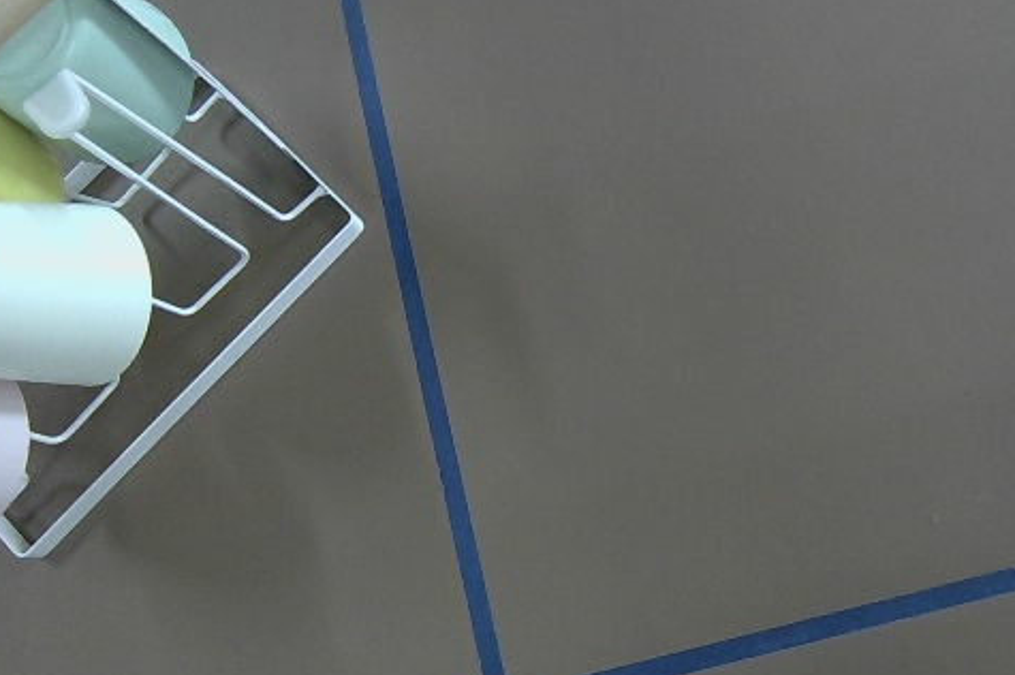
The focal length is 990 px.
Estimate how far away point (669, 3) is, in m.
0.50
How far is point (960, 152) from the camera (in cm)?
46.7
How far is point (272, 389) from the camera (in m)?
0.48
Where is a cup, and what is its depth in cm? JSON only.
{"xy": [45, 285], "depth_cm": 36.8}
